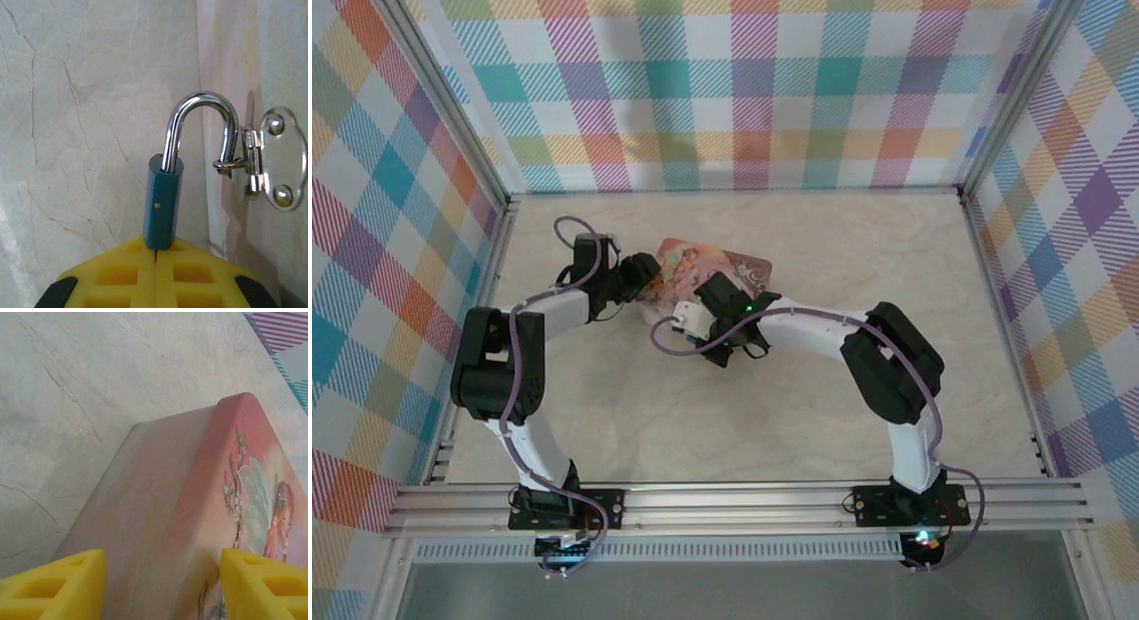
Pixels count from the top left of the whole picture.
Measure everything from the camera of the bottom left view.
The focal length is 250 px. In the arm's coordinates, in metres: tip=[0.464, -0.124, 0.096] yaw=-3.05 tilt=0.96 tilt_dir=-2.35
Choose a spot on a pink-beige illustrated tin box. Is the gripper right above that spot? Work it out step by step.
Pink-beige illustrated tin box: pixel (171, 492)
Spot straight below the gripper: (163, 562)
Offset right in the picture ≈ 0.015 m
Offset up in the picture ≈ 0.026 m
Picture right, in the arm's axes = (cos(yaw), sin(yaw)) = (cos(-3.05), sin(-3.05)) = (-0.996, -0.091)
Picture up, in the arm's axes = (-sin(yaw), cos(yaw)) = (0.091, -0.996)
Move = offset right × picture right + offset up × picture up = 0.015 × (-0.996, -0.091) + 0.026 × (0.091, -0.996) = (-0.013, -0.027) m
New position = tip + move = (0.464, -0.124) + (-0.013, -0.027) = (0.451, -0.151) m
Distance to move = √((-0.013)² + (-0.027)²) = 0.030 m
Lined up (within 0.02 m)? 0.030 ≥ 0.02, so no
